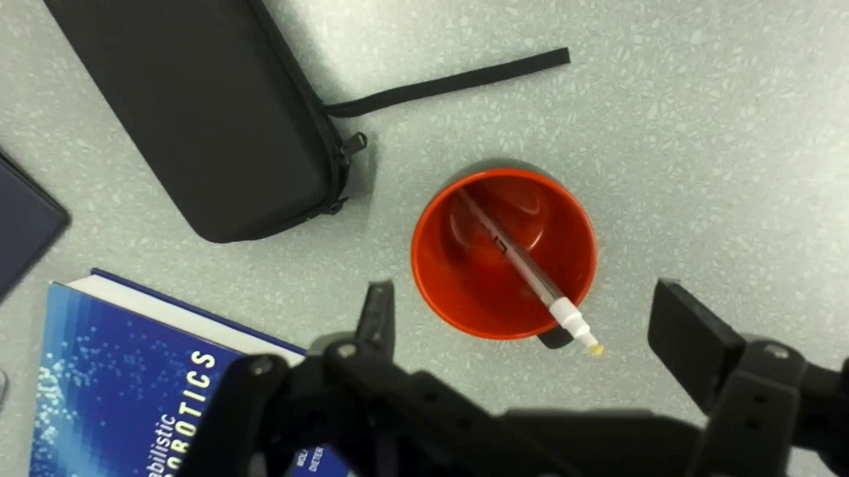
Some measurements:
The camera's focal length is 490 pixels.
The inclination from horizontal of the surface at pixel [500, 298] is 86 degrees.
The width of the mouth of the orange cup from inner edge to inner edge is 0.082m.
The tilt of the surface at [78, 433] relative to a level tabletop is 1 degree.
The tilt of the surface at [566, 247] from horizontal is 83 degrees.
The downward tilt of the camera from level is 71 degrees.
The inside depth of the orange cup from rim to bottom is 0.080m.
